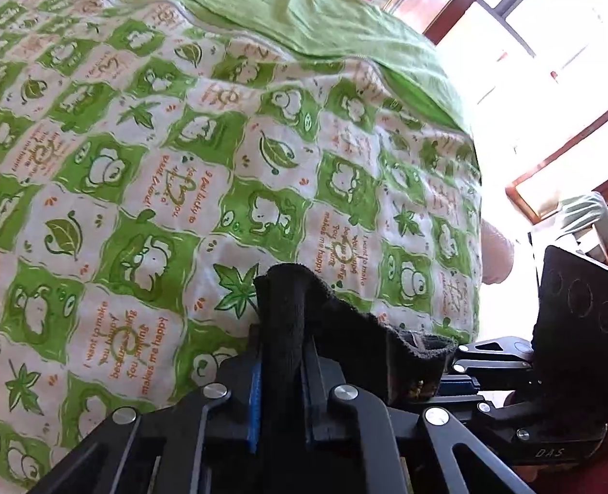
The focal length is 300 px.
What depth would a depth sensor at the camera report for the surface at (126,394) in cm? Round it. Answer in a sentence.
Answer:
Looking through the camera, the surface at (126,394) is about 10 cm away.
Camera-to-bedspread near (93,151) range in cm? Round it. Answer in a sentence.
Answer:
The camera is separated from the bedspread near (93,151) by 13 cm.
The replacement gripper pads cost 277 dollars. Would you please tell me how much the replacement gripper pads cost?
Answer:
The replacement gripper pads cost 277 dollars.
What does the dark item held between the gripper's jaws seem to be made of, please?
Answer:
It seems to be fabric.
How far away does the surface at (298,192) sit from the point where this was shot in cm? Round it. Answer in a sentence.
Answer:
The surface at (298,192) lies at roughly 16 cm from the camera.
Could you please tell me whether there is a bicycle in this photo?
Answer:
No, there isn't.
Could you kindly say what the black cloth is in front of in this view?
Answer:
The black cloth is in front of the green and white patterned fabric.
